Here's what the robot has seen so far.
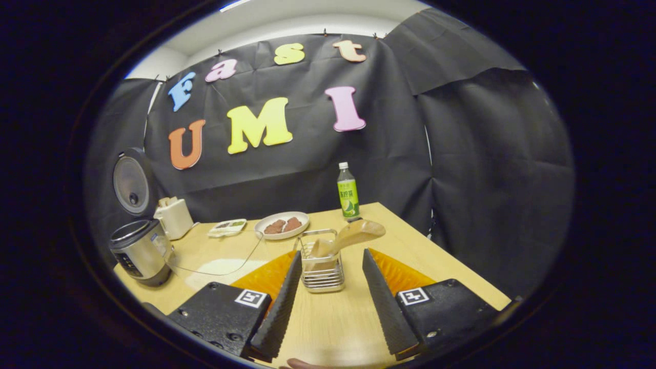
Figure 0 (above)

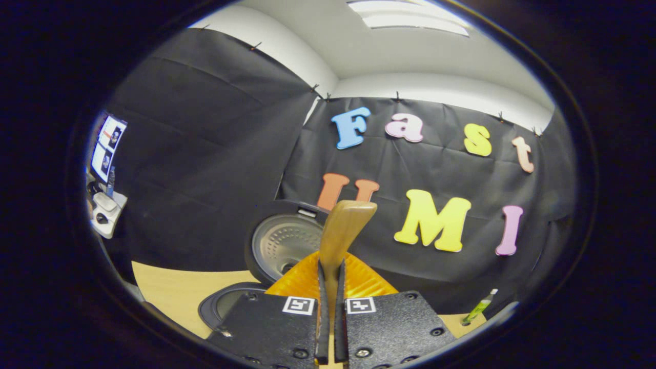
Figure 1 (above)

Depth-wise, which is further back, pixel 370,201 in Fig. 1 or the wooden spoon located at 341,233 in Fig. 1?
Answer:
Pixel 370,201 in Fig. 1 sits farther back.
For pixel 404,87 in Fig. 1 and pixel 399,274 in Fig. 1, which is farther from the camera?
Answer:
Pixel 404,87 in Fig. 1 is farther.
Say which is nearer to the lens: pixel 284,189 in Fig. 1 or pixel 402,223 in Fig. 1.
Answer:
It's pixel 402,223 in Fig. 1.
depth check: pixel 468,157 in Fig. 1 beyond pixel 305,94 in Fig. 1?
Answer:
no
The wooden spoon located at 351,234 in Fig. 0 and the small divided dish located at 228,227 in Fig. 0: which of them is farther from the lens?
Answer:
I think the small divided dish.
